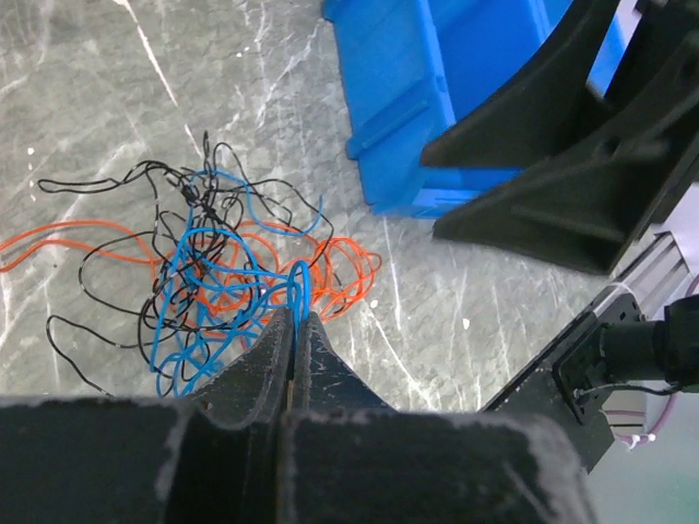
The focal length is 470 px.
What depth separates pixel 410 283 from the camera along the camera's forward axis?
0.42m

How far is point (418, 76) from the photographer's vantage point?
0.33 metres

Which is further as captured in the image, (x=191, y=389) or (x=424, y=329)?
(x=424, y=329)

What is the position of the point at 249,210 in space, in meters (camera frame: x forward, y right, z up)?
(0.345, -0.074, 0.038)

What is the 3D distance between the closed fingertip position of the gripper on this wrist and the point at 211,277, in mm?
186

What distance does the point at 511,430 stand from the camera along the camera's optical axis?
34mm

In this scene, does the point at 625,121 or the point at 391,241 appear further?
the point at 391,241

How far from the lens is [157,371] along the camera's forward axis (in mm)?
285

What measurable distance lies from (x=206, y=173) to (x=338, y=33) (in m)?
0.20

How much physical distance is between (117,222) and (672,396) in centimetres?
66.7

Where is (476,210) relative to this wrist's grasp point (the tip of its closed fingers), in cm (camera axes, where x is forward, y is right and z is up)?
(6.8, 7.3, 4.2)

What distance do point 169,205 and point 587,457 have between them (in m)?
0.47

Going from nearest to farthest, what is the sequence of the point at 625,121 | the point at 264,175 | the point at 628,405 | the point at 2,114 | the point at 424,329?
1. the point at 625,121
2. the point at 2,114
3. the point at 264,175
4. the point at 424,329
5. the point at 628,405

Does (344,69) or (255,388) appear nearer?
(255,388)

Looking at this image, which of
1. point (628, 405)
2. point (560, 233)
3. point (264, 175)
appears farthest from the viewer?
point (628, 405)

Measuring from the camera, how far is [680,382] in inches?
18.36

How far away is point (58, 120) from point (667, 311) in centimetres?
55.7

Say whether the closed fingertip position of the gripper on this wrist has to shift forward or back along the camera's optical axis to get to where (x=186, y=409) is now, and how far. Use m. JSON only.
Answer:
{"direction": "back", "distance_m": 0.113}

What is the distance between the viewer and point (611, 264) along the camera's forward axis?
218mm

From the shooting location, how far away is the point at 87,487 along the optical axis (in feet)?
0.10

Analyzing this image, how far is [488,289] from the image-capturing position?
47.4 centimetres

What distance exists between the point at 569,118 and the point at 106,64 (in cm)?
29.1

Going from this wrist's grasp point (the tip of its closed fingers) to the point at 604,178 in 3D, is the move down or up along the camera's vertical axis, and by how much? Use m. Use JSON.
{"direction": "up", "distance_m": 0.053}

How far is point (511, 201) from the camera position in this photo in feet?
0.70

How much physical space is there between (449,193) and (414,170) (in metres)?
0.06

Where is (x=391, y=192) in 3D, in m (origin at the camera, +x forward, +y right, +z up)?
(0.373, 0.032, 0.054)

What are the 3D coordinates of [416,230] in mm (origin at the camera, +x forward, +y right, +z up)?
(436, 60, 28)
